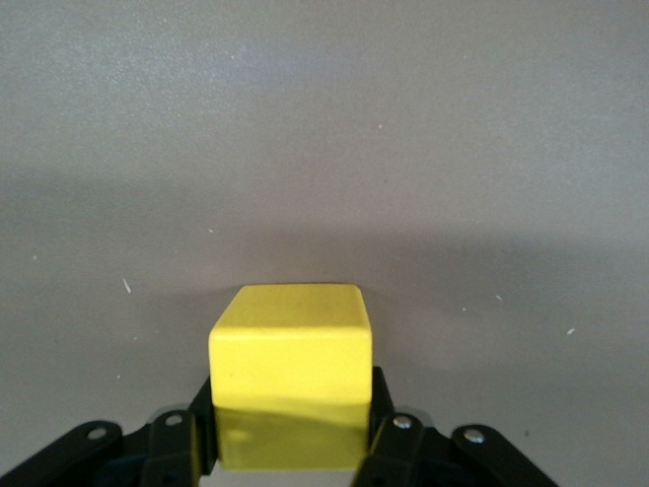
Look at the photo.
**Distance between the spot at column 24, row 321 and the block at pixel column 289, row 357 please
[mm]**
126 millimeters

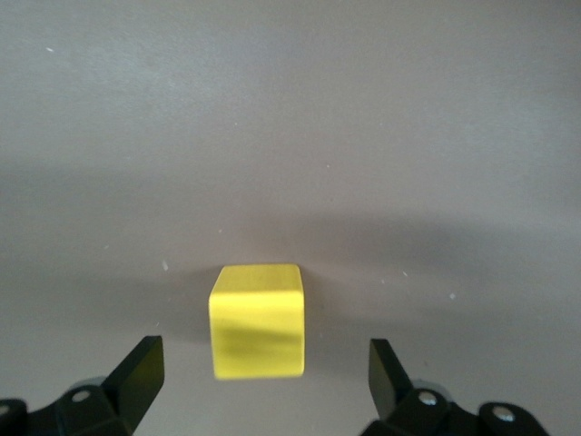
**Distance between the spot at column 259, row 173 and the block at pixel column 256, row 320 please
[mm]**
87 millimeters

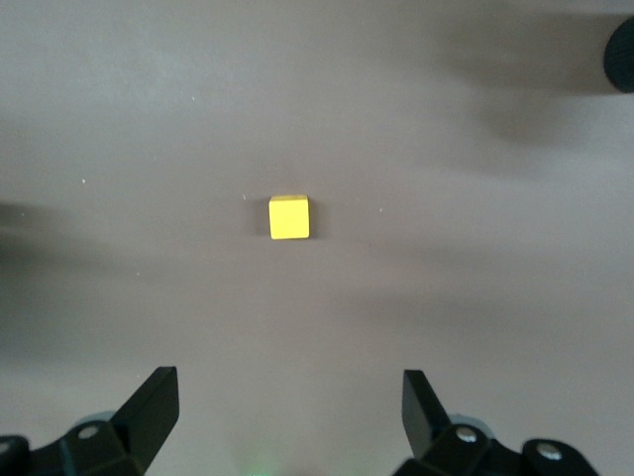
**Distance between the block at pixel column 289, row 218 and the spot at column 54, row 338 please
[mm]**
419 millimeters

